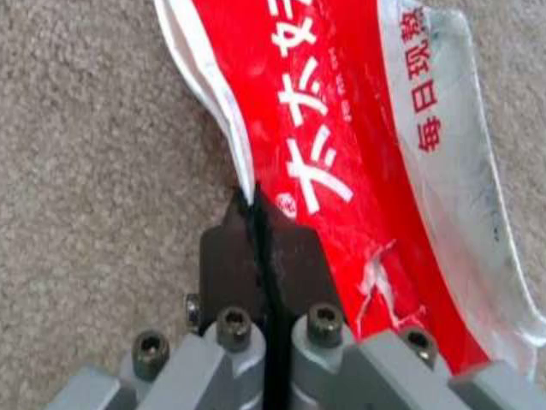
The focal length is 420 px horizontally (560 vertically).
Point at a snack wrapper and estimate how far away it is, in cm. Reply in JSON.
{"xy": [337, 84], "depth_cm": 14.3}
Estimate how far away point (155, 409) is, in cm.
6.7
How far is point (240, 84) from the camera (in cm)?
13.9
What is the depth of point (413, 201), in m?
0.133
